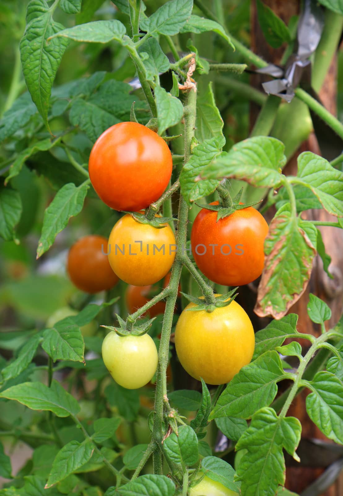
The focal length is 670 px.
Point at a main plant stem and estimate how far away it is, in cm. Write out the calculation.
Pixel: (173, 292)
Endpoints: (155, 471), (191, 90)
Size in the image = √((191 − 155)² + (471 − 90)²) = 383 px
Actual size ≈ 23.2 cm
Distance = focal length × actual size ÷ size in the image = 670 × 23.2 ÷ 383 = 40.6 cm
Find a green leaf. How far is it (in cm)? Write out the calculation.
Pixel: (284, 265)
Endpoints: (275, 317), (289, 204)
Size in the image = √((289 − 275)² + (317 − 204)²) = 114 px
Actual size ≈ 6.2 cm
Distance = focal length × actual size ÷ size in the image = 670 × 6.2 ÷ 114 = 36.4 cm
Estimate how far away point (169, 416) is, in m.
0.399
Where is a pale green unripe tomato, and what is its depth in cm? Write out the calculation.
Pixel: (130, 359)
Endpoints: (106, 336), (150, 379)
Size in the image = √((150 − 106)² + (379 − 336)²) = 62 px
Actual size ≈ 3.7 cm
Distance = focal length × actual size ÷ size in the image = 670 × 3.7 ÷ 62 = 40.0 cm
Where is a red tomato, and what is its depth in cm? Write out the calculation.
Pixel: (129, 166)
Endpoints: (126, 209), (133, 123)
Size in the image = √((133 − 126)² + (209 − 123)²) = 86 px
Actual size ≈ 5.3 cm
Distance = focal length × actual size ÷ size in the image = 670 × 5.3 ÷ 86 = 41.3 cm
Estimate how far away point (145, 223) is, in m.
0.422
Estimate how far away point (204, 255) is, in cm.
43.4
